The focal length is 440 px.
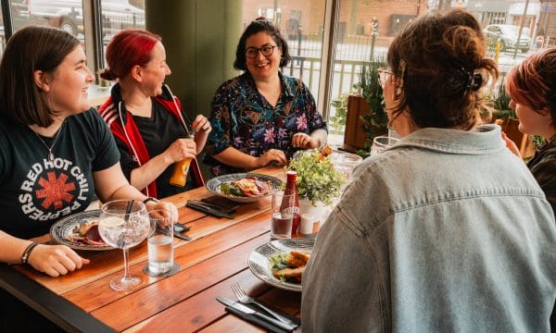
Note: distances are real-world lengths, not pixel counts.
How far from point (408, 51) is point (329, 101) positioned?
2813 mm

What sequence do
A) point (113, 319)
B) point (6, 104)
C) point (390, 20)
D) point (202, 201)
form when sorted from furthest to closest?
point (390, 20) → point (202, 201) → point (6, 104) → point (113, 319)

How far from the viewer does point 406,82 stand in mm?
879

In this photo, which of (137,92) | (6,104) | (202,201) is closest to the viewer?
(6,104)

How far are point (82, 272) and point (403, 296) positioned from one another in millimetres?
859

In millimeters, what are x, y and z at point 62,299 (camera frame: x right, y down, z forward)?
(-511, 315, 1053)

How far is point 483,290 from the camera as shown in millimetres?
821

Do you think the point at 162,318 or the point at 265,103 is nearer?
the point at 162,318

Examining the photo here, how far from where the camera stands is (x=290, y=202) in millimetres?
1413

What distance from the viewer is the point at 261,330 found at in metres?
1.00

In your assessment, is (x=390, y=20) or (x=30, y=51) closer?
(x=30, y=51)

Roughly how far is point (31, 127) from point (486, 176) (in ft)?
4.59

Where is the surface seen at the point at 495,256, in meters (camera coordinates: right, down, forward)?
(0.40, 0.17, 0.83)

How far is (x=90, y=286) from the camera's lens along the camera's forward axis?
3.71 ft

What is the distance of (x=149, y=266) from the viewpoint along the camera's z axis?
1225mm

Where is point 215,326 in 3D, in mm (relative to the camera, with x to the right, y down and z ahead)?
(-141, 363, 1003)

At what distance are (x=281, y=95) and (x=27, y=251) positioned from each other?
66.4 inches

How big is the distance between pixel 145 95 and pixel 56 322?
1352 mm

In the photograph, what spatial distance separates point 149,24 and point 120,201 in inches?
69.0

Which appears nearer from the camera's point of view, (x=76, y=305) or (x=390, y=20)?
(x=76, y=305)

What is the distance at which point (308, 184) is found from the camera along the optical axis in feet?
4.82

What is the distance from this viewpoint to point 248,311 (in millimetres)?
1052

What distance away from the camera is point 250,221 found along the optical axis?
1.58 meters
